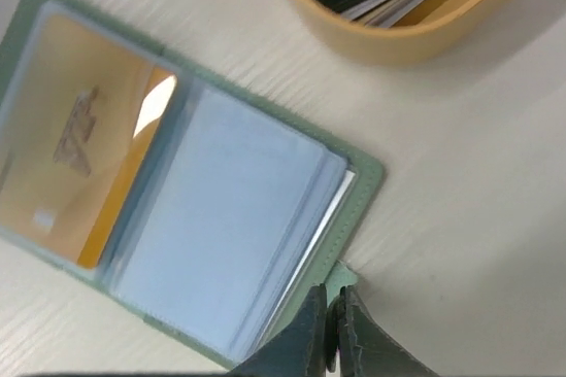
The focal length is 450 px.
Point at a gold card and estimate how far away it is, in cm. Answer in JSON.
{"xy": [90, 93], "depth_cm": 17.0}
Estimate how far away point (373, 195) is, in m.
0.176
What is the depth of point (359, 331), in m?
0.101
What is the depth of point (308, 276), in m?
0.178
